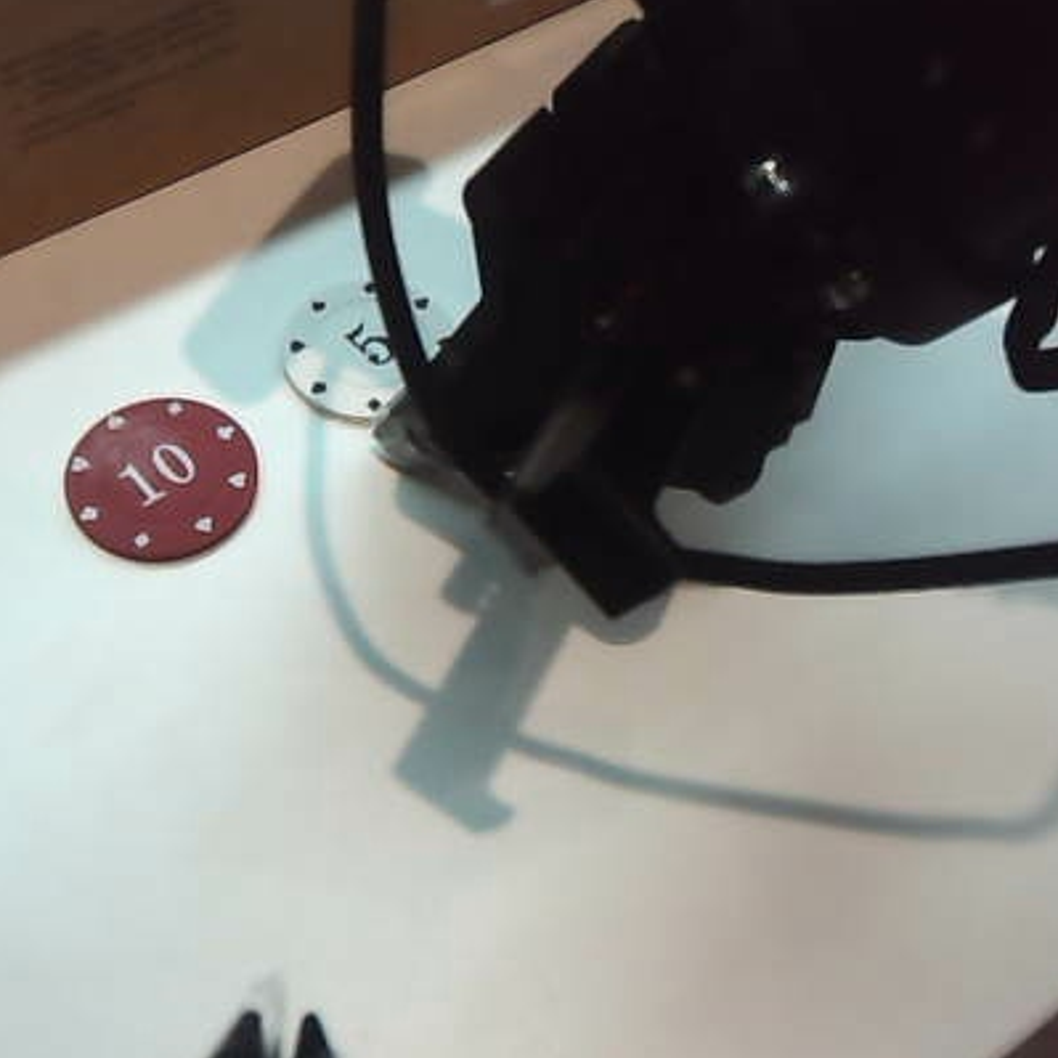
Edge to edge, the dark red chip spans 3.8 centimetres.
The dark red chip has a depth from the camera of 24.3 centimetres.
